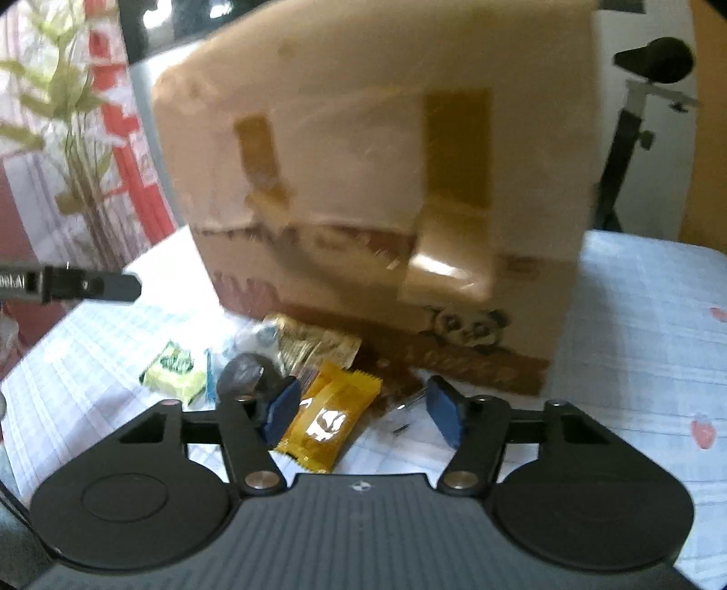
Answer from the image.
<question>Going by depth from the camera, is the green packet at pixel [175, 365] the nearer one relative to the dark round sweet at pixel [240, 379]?</question>
<answer>no</answer>
<question>Determine whether the spot at pixel [452, 118] or the crinkled gold wrapper at pixel [314, 342] is closer to the camera.</question>
<answer>In this photo, of the spot at pixel [452, 118] and the crinkled gold wrapper at pixel [314, 342], the one closer to the camera is the spot at pixel [452, 118].</answer>
<question>Which one is farther, camera-wise: the exercise bike at pixel [625, 138] or the spot at pixel [343, 59]?</question>
<answer>Of the pair the exercise bike at pixel [625, 138] and the spot at pixel [343, 59], the one farther out is the exercise bike at pixel [625, 138].</answer>
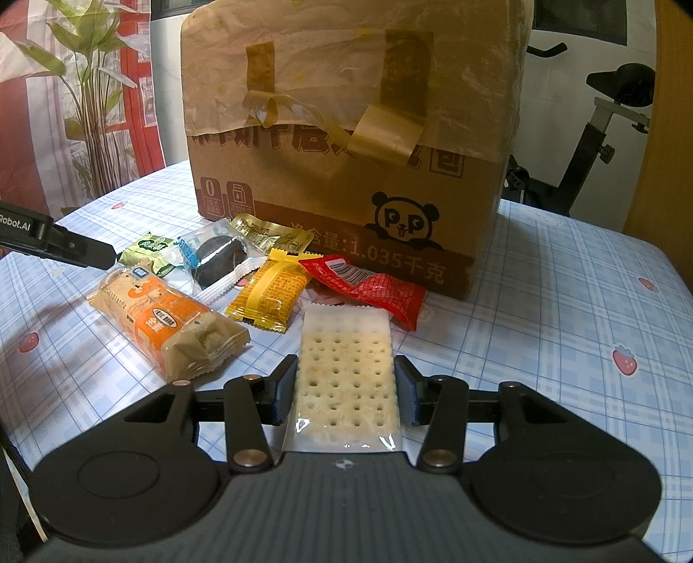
<question>Going by depth from the camera, is the spot at pixel [326, 324] the nearer one relative to the spot at pixel [305, 134]?</question>
<answer>yes</answer>
<question>Determine whether the taped cardboard box at pixel [347, 182] or the spot at pixel [383, 92] is closer to the camera.</question>
<answer>In this photo, of the taped cardboard box at pixel [347, 182] and the spot at pixel [383, 92], the one closer to the camera is the spot at pixel [383, 92].</answer>
<question>Which one is farther, camera-wise: the spot at pixel [312, 398] or the spot at pixel [79, 242]?</question>
<answer>Of the pair the spot at pixel [312, 398] and the spot at pixel [79, 242], the one farther out is the spot at pixel [79, 242].</answer>
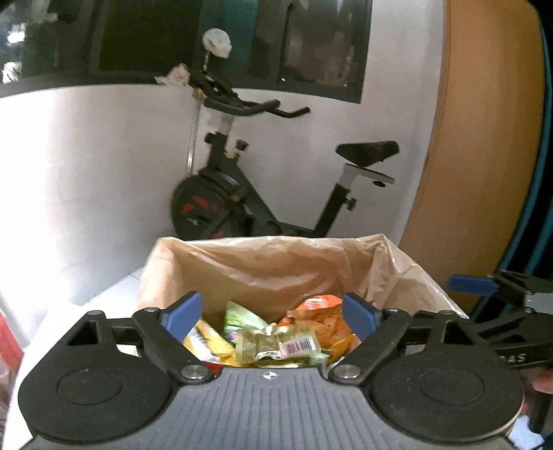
<question>Going by depth from the camera, is the barcode at pixel [298, 347] the nearer one relative to the black exercise bike at pixel [246, 192]?</question>
<answer>yes</answer>
<question>Determine whether the wide brown paper bag at pixel [276, 262] or the spot at pixel [157, 261] is closer to the camera.</question>
<answer>In this photo, of the wide brown paper bag at pixel [276, 262] and the spot at pixel [157, 261], the one closer to the camera is the spot at pixel [157, 261].</answer>
<question>Which one is farther, camera-wise: the spot at pixel [392, 408] or the spot at pixel [351, 75]?</question>
<answer>Of the pair the spot at pixel [392, 408] and the spot at pixel [351, 75], the one farther out is the spot at pixel [351, 75].</answer>
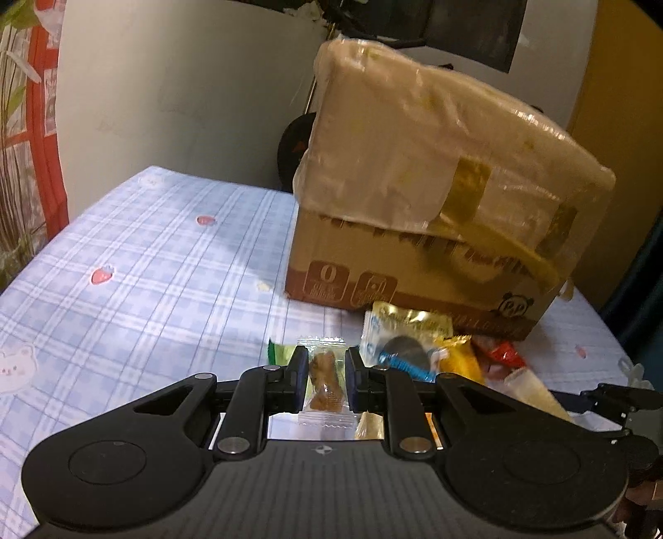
<question>Going by depth from the camera, is the spot at pixel [217, 120] the nearer one relative to the worktop at pixel [145, 265]?</question>
<answer>no</answer>
<question>Determine whether the spot at pixel [511, 90] or the spot at pixel [586, 315] is closer to the camera.</question>
<answer>In this photo, of the spot at pixel [511, 90] and the spot at pixel [586, 315], the one closer to the camera is the spot at pixel [586, 315].</answer>
<question>Which one is farther, camera-wise: the spot at pixel [540, 166] or the spot at pixel [343, 301]?</question>
<answer>Of the pair the spot at pixel [540, 166] and the spot at pixel [343, 301], the one farther out is the spot at pixel [343, 301].</answer>
